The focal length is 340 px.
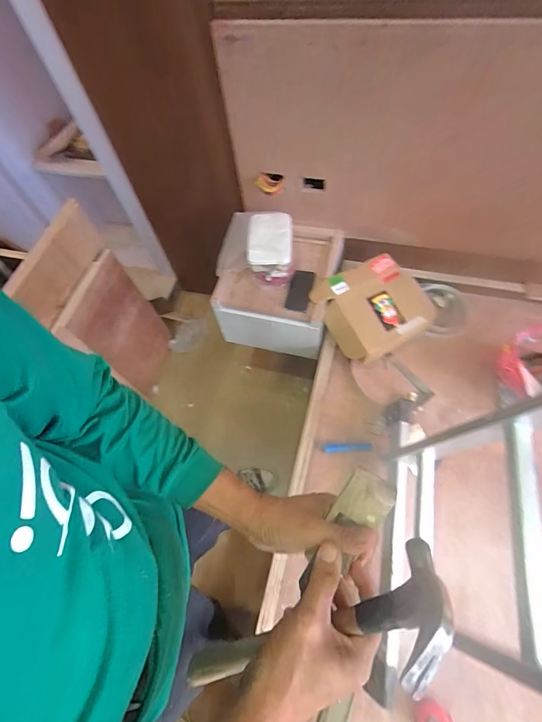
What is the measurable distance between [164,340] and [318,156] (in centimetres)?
99.5

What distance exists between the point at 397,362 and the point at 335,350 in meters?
0.207

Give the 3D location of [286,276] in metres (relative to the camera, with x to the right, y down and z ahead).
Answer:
(0.049, -0.264, 1.074)

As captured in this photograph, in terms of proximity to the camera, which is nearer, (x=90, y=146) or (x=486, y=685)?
(x=486, y=685)

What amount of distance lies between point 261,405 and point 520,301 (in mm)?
1038

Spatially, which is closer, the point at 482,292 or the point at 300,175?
the point at 300,175

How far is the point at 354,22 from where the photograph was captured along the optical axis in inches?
30.88

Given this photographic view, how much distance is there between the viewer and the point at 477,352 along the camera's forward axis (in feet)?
3.722

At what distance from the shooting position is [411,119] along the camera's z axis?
36.40 inches

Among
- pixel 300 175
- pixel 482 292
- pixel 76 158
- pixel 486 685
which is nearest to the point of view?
pixel 486 685

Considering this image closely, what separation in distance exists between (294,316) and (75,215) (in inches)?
28.26

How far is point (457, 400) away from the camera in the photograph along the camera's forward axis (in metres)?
1.043

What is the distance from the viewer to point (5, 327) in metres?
0.237

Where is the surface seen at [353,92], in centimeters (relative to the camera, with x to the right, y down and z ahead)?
(21.9, -71.1, 90.6)

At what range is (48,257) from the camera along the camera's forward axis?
1.012m

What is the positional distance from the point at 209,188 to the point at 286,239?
594 millimetres

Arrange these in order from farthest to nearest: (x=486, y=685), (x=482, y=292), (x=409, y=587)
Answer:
1. (x=482, y=292)
2. (x=486, y=685)
3. (x=409, y=587)

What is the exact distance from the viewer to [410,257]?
48.24 inches

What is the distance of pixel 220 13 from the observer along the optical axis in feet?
2.725

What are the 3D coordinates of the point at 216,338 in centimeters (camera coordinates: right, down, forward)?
(-26.4, -10.7, 166.3)

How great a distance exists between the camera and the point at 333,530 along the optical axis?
347 millimetres

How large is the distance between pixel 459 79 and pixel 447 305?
65.8cm

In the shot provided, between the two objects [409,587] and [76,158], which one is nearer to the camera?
[409,587]
